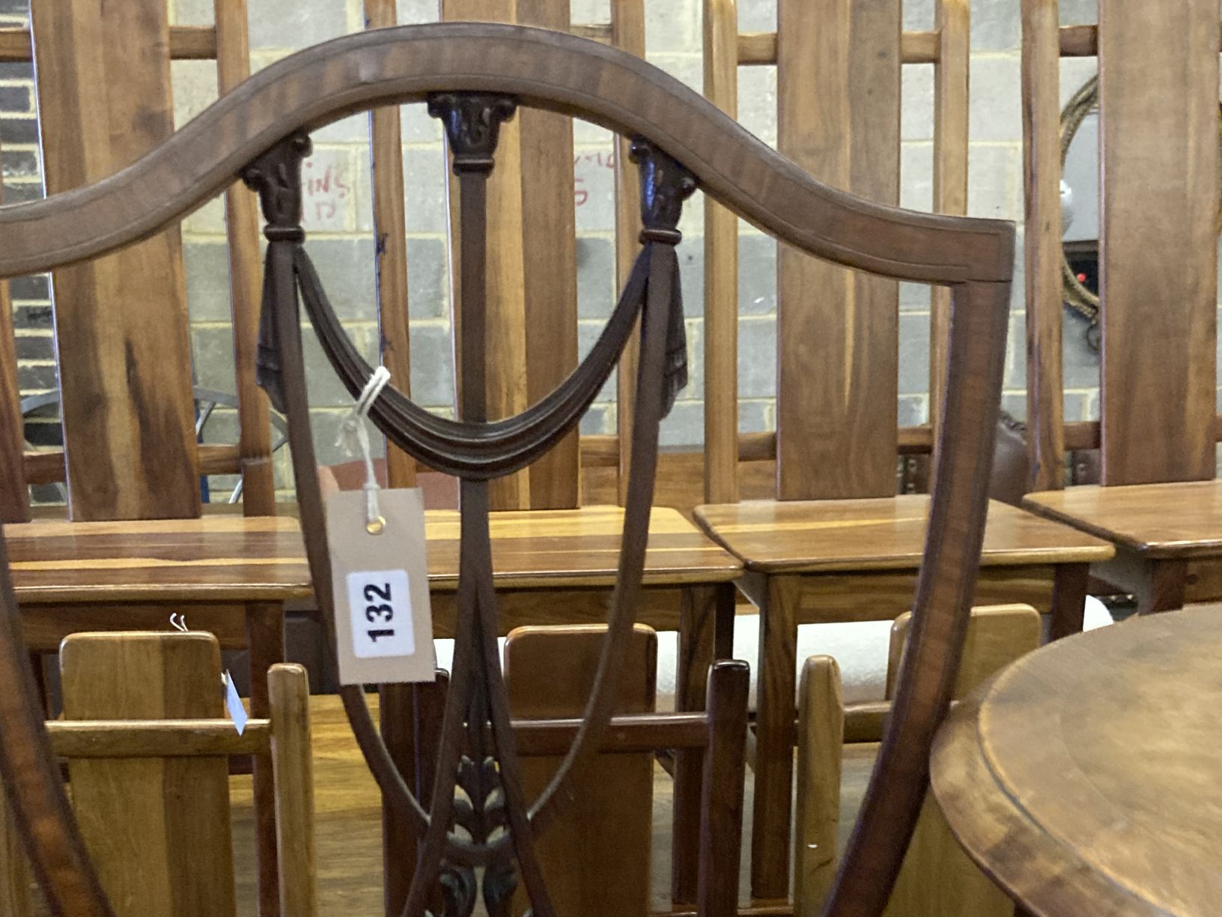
Prompt: Let me know the length of the auction lot tag @ column 380, row 589.
Response: Estimated 8.6 cm.

Prompt: For my lab report, what is the width of the auction lot tag @ column 380, row 589?
Response: My estimate is 4.1 cm.

Prompt: Estimate how far the chair back frame @ column 472, row 745 lies from the auction lot tag @ column 380, row 589 in the physical scene.
Response: Roughly 9.3 cm.

